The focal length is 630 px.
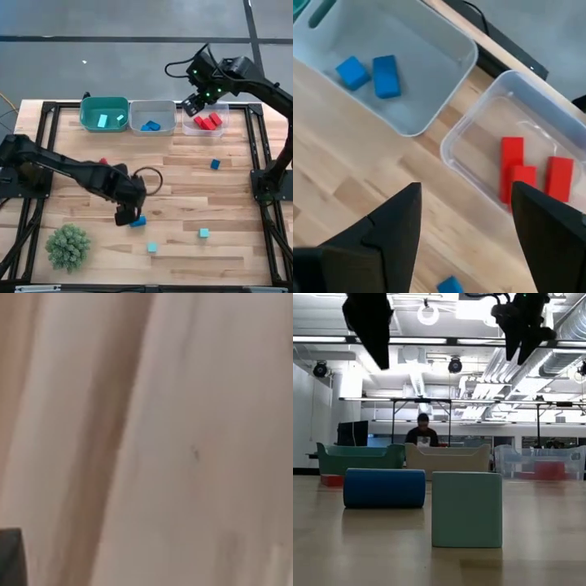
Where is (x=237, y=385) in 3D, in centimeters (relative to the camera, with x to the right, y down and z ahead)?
(3.8, -2.2, 25.9)

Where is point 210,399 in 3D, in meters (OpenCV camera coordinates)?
(0.027, -0.016, 0.260)

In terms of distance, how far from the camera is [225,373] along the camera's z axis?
0.259m

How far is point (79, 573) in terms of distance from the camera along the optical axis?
266 millimetres

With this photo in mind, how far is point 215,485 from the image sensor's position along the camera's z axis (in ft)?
0.855

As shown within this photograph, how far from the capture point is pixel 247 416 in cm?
25.9

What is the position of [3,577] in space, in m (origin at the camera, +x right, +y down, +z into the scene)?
(-0.019, 0.018, 0.084)

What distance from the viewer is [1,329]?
26.8 cm

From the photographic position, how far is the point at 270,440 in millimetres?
258

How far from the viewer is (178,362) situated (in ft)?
0.857

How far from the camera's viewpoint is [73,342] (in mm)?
265

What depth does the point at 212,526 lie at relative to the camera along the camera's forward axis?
0.857 ft
